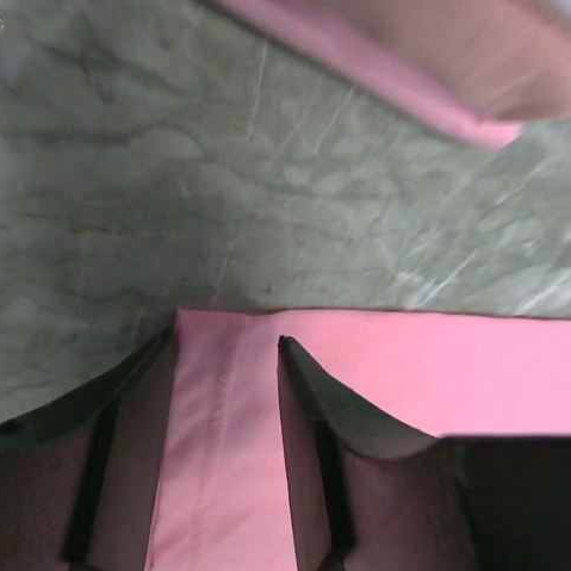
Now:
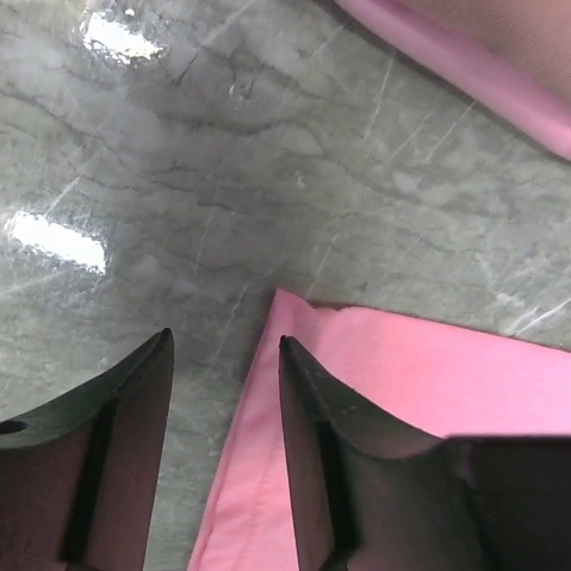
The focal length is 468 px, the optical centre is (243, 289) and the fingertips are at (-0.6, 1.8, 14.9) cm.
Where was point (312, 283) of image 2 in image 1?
[214, 295]
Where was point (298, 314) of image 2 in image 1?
[208, 327]
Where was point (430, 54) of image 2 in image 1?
[306, 38]
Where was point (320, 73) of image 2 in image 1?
[189, 66]
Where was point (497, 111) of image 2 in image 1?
[379, 94]
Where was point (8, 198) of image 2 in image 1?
out of view
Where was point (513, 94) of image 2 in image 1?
[395, 78]
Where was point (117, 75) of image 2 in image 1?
out of view
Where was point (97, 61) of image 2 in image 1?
out of view
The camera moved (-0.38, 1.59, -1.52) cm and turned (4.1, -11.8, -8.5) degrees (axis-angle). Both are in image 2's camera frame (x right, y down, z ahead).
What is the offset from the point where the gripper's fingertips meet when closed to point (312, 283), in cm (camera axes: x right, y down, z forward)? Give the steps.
Same point in image 1: (214, 295)
Lens distortion: small
Without the rotation = (214, 295) rotated by (-4.1, 11.8, 8.5) degrees = (308, 332)
Disparity in y = 332 - 283 = 49 px
Pixels from centre = 332 - 289 = 43 px
Depth = (focal length * move down - pixels from centre * move ahead) / disparity = (468 * 1.59 - 43 * (-1.52)) / 49 = (744.12 - (-65.36)) / 49 = 809.48 / 49 = 16.5 cm
Right of the camera = (x - centre x) * depth / focal length = (312 - 243) * 16.5 / 468 = 2.4 cm
Down from the camera = (y - centre y) * depth / focal length = (283 - 289) * 16.5 / 468 = -0.2 cm
From the fingertips = (right, down, depth) - fingertips = (2.4, -0.2, 16.5) - (-0.6, 1.8, 14.9) = (3.0, -2.0, 1.6) cm
Is that point where the fingertips would close? no
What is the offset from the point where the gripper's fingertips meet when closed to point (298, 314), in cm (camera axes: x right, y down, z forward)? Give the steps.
Same point in image 1: (208, 327)
Lens distortion: small
Without the rotation = (208, 327) rotated by (-4.1, 11.8, 8.5) degrees = (297, 363)
Disparity in y = 363 - 314 = 49 px
Pixels from centre = 363 - 289 = 74 px
Depth = (focal length * move down - pixels from centre * move ahead) / disparity = (468 * 1.59 - 74 * (-1.52)) / 49 = (744.12 - (-112.48)) / 49 = 856.6 / 49 = 17.5 cm
Right of the camera = (x - centre x) * depth / focal length = (298 - 243) * 17.5 / 468 = 2.1 cm
Down from the camera = (y - centre y) * depth / focal length = (314 - 289) * 17.5 / 468 = 0.9 cm
From the fingertips = (right, down, depth) - fingertips = (2.1, 0.9, 17.5) - (-0.6, 1.8, 14.9) = (2.7, -0.9, 2.6) cm
Is that point where the fingertips would close? no
